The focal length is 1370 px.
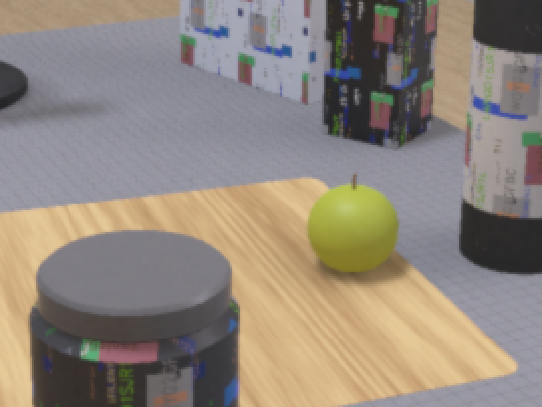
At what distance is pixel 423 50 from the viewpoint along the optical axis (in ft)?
3.662

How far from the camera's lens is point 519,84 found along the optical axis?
0.848m

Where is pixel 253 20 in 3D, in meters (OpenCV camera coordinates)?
(-0.016, -0.166, 1.241)

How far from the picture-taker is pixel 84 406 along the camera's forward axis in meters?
0.534

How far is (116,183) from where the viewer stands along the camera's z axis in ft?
3.393

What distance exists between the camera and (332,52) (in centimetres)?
111.5

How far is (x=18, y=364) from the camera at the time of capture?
0.778 meters

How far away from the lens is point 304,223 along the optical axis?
3.179 feet

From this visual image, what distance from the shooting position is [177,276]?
1.793ft

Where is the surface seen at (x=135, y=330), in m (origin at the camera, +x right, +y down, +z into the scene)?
(-0.051, 0.048, 0.522)

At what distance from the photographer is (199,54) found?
4.297 ft

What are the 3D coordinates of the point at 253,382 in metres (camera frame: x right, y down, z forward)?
(-0.010, 0.098, 0.763)
